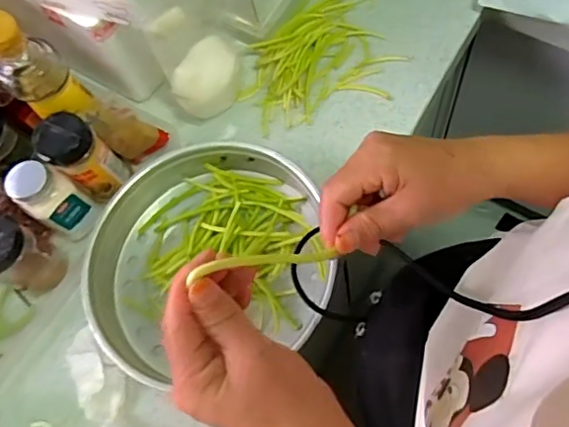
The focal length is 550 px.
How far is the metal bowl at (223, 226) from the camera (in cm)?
60.6
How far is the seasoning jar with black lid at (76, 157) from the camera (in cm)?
60.5
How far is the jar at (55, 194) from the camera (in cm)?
60.8
